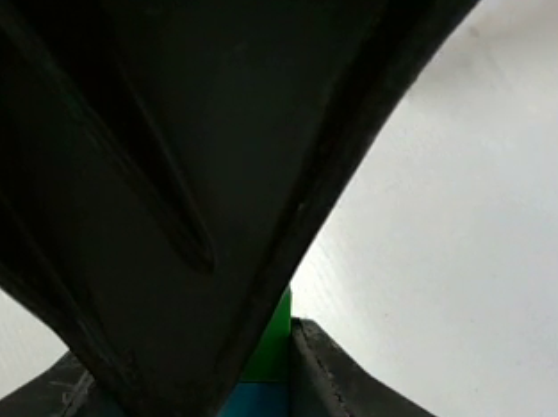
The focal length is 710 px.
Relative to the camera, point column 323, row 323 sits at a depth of 33 cm.
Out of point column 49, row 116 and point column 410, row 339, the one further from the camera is point column 410, row 339.
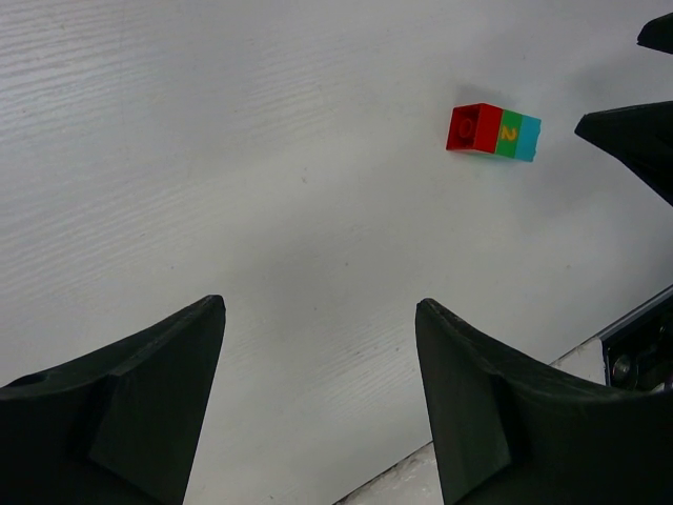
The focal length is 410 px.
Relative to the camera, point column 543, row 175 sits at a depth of 35 cm.
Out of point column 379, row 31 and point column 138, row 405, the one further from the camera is point column 379, row 31.
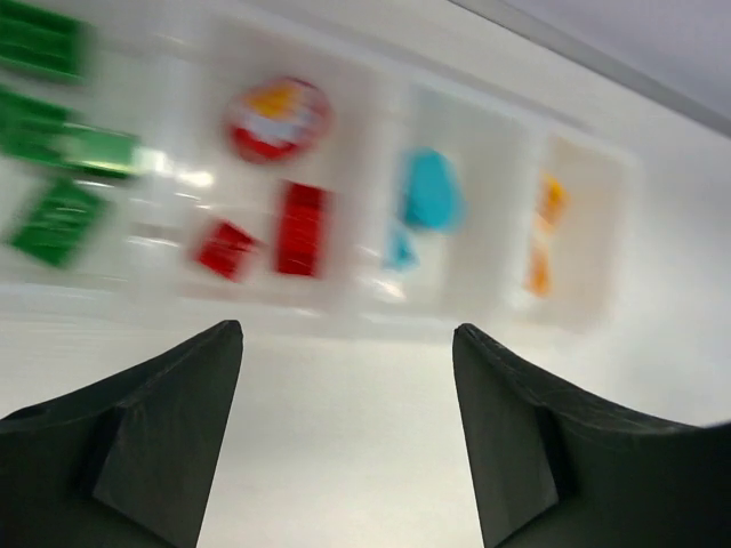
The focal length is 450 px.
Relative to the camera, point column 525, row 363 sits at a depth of 11 cm.
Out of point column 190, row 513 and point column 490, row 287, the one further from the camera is point column 490, row 287.
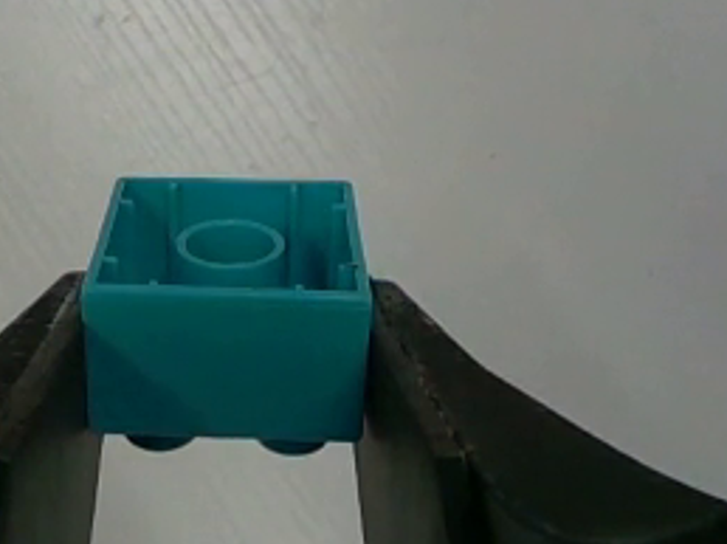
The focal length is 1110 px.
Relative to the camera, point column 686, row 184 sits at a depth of 33 cm.
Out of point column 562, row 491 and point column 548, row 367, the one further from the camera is point column 548, row 367.
